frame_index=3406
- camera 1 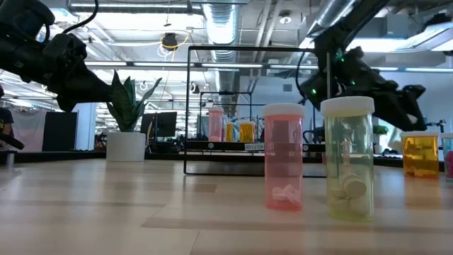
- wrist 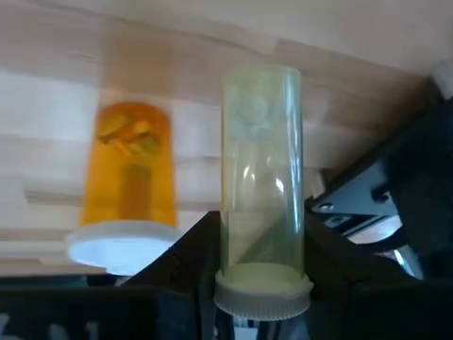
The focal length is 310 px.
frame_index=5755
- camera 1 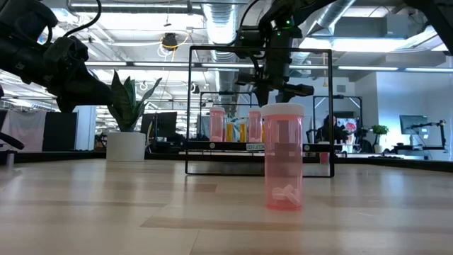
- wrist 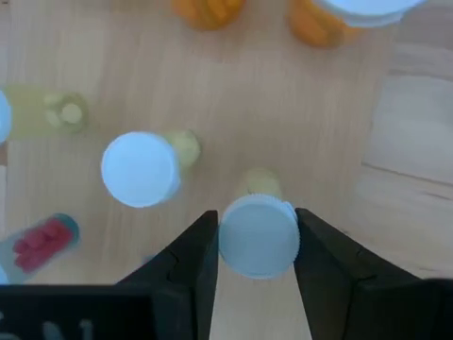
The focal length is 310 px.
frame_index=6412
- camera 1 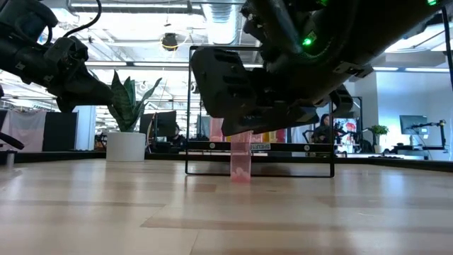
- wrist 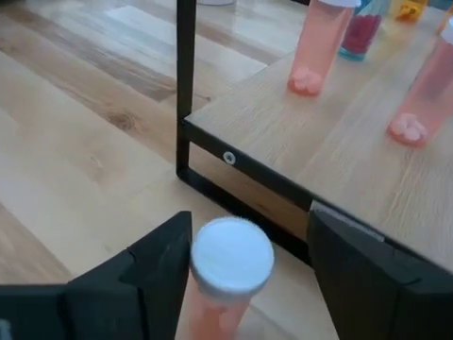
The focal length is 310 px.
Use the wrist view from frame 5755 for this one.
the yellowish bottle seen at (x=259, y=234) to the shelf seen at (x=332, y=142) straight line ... 8.6 cm.
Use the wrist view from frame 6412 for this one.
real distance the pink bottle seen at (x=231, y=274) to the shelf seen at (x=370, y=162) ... 13.0 cm.
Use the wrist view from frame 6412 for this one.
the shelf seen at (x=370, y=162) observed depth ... 18.2 cm.
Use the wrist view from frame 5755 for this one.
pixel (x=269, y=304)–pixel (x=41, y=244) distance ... 13.1 cm.
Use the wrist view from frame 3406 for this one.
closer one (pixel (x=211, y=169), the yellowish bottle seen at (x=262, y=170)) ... The yellowish bottle seen at (x=262, y=170).
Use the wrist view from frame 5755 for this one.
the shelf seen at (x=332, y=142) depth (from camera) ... 15.7 cm.
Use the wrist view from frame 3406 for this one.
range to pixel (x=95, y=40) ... 11.9 cm.
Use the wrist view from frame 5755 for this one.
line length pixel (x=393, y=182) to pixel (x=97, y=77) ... 19.4 cm.
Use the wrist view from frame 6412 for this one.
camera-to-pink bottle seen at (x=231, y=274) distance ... 8.9 cm.
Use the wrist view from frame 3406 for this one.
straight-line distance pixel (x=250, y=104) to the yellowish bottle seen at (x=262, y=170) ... 1.8 cm.
